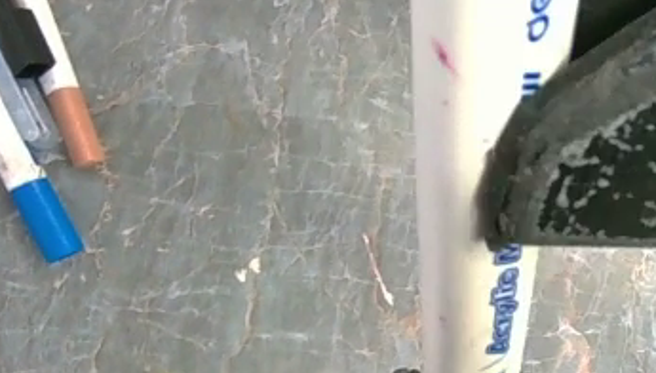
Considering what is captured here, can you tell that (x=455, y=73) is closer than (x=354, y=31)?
Yes

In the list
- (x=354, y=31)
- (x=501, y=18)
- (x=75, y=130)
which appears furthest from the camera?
(x=354, y=31)

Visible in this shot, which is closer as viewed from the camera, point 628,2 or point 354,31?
point 628,2

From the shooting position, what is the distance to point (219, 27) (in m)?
0.369

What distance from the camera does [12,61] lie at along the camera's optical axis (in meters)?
0.339

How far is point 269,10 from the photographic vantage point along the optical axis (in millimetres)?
373

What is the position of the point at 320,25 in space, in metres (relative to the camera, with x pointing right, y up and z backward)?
(-0.001, 0.069, -0.376)

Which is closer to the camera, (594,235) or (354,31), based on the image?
(594,235)

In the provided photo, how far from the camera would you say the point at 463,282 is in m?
0.079

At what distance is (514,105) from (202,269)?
304 millimetres

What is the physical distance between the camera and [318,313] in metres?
0.364

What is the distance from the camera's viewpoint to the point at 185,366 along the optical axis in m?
0.354

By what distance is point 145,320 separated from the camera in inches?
13.93

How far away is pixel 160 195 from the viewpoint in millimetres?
359

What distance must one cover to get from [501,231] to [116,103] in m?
0.306

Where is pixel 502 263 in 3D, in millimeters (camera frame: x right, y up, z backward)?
(17, -7, -78)

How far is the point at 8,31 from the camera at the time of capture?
340mm

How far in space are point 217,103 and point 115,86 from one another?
40 millimetres

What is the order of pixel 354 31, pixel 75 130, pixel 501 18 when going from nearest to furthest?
pixel 501 18 → pixel 75 130 → pixel 354 31

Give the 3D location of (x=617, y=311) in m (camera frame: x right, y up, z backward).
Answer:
(0.142, -0.061, -0.386)

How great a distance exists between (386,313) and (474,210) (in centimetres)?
30.2

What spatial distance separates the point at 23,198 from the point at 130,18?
85mm
